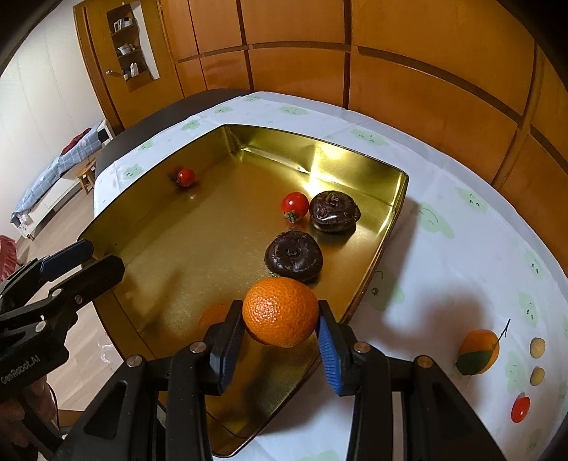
Cutting the photo along a vertical line between the orange located at 280,312 and the red tomato located at 186,176, which half, right or left, would the orange located at 280,312 end up in? right
Listing the orange located at 280,312 and the red tomato located at 186,176 by position from left to right, someone accidentally reversed the order. Which ended up last, the orange located at 280,312 or the red tomato located at 186,176? the red tomato
If the gold metal tray located at 190,248 were pushed sideways toward the image's nearest edge, would it go left or right? left
